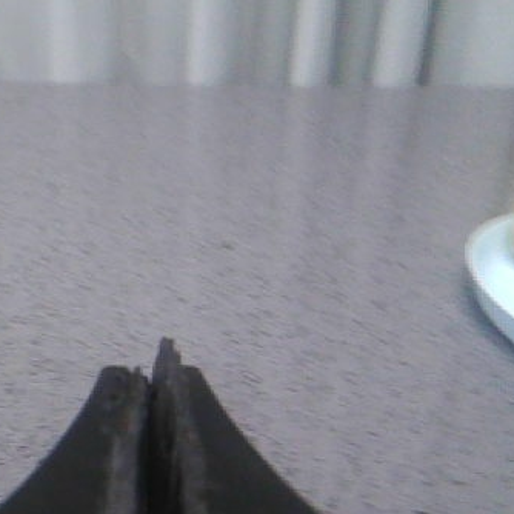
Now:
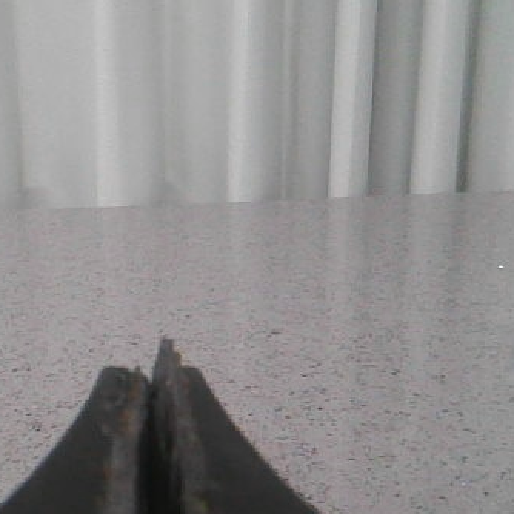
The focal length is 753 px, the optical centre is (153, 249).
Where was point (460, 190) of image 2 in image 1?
[421, 82]
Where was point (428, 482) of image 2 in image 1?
[362, 416]
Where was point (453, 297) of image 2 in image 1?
[401, 213]
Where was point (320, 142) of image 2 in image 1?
[287, 26]
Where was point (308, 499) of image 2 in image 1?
[250, 431]
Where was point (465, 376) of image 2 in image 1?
[405, 303]
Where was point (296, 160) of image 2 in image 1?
[260, 44]
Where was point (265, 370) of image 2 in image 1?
[216, 288]
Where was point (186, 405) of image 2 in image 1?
on the gripper
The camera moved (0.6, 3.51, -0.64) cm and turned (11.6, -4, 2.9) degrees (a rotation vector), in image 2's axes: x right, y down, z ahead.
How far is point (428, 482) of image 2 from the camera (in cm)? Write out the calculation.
Same point in image 1: (362, 416)
Lens distortion: small
Without the rotation = (362, 416) rotated by (-11.6, 4, -2.9) degrees = (450, 579)
Shift in y = 579 − 482 = 97 px
Pixels from centre = 579 − 249 = 330 px
Depth = (focal length × move down − pixels from centre × move ahead) / shift = (753 × 3.51 − 330 × (-0.64)) / 97 = (2643.03 − (-211.2)) / 97 = 2854.23 / 97 = 29.4 cm
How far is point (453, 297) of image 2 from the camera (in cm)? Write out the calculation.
Same point in image 1: (401, 213)
Lens distortion: small
Without the rotation = (401, 213) rotated by (-11.6, 4, -2.9) degrees = (465, 353)
Shift in y = 353 − 297 = 56 px
Pixels from centre = 353 − 249 = 104 px
Depth = (focal length × move down − pixels from centre × move ahead) / shift = (753 × 3.51 − 104 × (-0.64)) / 56 = (2643.03 − (-66.56)) / 56 = 2709.59 / 56 = 48.4 cm
